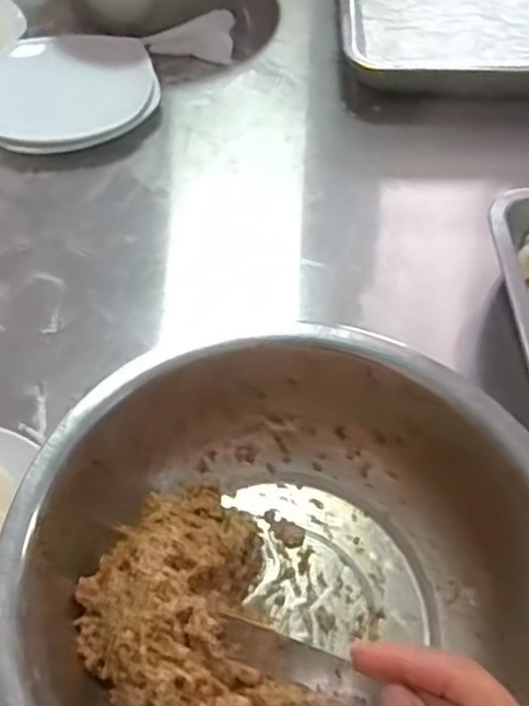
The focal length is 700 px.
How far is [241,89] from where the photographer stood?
0.705 meters

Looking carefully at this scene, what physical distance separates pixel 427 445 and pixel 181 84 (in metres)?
0.465

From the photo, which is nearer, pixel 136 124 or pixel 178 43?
pixel 136 124

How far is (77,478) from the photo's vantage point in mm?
393

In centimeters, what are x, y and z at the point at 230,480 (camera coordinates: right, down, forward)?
(-2.3, 8.1, 46.1)

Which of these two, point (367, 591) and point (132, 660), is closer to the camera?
point (132, 660)

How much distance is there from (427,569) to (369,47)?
1.805ft

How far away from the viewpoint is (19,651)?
1.077 ft

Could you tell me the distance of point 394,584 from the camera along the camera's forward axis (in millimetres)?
432

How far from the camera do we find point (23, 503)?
0.369 meters

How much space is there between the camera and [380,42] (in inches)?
29.52

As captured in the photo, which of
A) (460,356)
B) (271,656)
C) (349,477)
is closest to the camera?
(271,656)

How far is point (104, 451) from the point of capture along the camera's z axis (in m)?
0.409

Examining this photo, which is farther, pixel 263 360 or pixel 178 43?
pixel 178 43

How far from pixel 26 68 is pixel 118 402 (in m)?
0.421

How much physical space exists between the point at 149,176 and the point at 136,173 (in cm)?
1.3

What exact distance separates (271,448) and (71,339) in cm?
17.6

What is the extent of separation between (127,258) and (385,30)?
0.423m

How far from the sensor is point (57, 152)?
25.33 inches

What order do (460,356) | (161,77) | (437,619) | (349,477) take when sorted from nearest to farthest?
(437,619) → (349,477) → (460,356) → (161,77)

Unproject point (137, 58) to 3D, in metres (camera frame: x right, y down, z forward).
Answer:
(-0.131, -0.305, 0.691)

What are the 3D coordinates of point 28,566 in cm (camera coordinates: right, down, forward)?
(-12.0, 10.8, 35.5)

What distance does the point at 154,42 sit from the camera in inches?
28.43
